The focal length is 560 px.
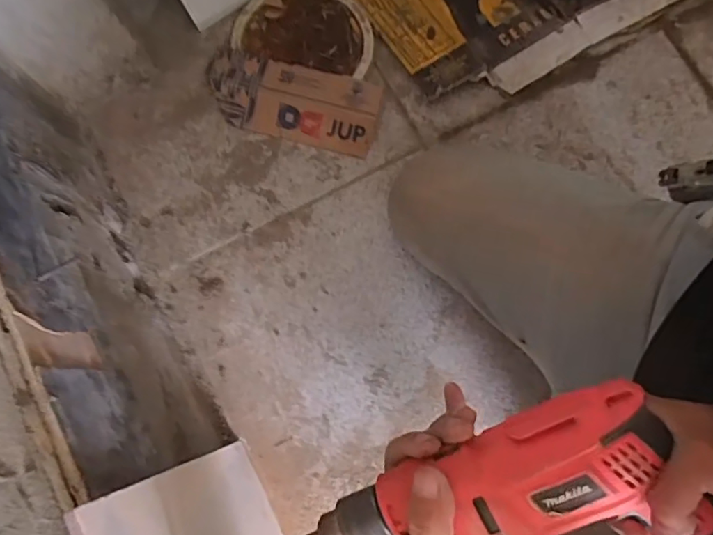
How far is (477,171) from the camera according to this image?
1.960ft

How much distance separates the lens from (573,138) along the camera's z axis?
0.767 m

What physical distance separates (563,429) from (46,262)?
1.303ft

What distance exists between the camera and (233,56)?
775 millimetres

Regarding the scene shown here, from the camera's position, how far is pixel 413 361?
0.707 m

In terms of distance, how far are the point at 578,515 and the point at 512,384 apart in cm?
39.8

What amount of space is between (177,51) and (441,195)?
0.480 metres

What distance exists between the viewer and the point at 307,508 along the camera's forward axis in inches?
26.45

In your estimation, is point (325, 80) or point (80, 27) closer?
point (80, 27)

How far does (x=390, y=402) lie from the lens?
69.9 centimetres

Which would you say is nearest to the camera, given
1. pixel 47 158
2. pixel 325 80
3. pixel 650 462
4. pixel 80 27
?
pixel 650 462

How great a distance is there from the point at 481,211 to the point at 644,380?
228 mm

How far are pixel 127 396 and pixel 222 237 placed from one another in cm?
31.9

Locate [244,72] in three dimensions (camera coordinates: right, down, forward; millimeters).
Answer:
(-157, -273, 787)

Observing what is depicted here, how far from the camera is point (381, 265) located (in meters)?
0.738

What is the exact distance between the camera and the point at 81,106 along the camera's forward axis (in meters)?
0.791

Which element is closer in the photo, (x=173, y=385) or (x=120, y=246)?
(x=173, y=385)

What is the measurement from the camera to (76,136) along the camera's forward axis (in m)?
0.752

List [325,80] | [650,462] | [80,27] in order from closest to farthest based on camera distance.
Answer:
[650,462] → [80,27] → [325,80]

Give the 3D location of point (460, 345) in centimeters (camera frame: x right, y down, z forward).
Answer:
(13.4, 10.1, 71.2)

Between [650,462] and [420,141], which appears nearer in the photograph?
[650,462]

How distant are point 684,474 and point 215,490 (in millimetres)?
396

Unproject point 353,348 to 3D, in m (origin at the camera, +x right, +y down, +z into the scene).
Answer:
(-0.004, 0.104, 0.712)
